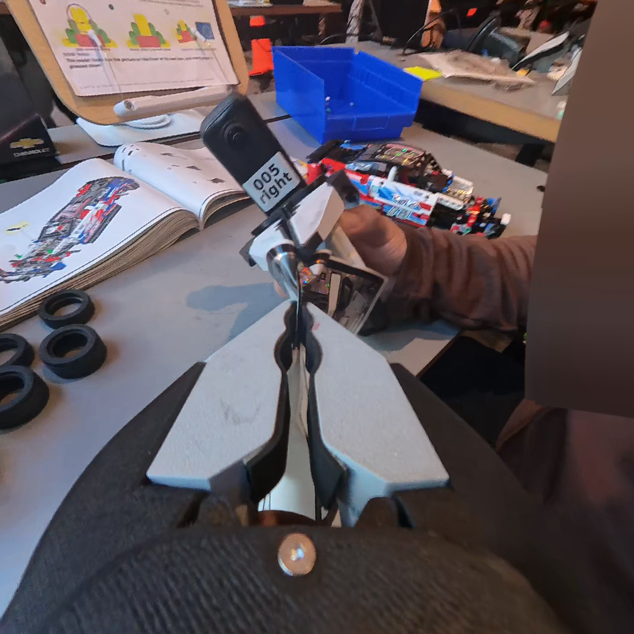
Which of the surface at (165,414) and the surface at (88,393) is at the front, depth-wise? Use a full sentence.
Answer: Depth-wise, of the surface at (165,414) and the surface at (88,393), the nearer is the surface at (165,414).
What's the range from the camera to the surface at (330,382)? Use a full sentence.
Answer: As far as I can tell, the surface at (330,382) is 8.8 cm from the camera.
Checking: how far is the surface at (402,432) from my camera right now? Use a full sentence.
Answer: Measured from the camera, the surface at (402,432) is 7.4 cm away.
Estimate the camera's range to the surface at (342,419). Use a full sentence.
Answer: Looking through the camera, the surface at (342,419) is about 7.7 cm away.
What depth would a depth sensor at the camera report for the surface at (111,245)? Use a full sentence.
Answer: Measured from the camera, the surface at (111,245) is 33.2 cm away.
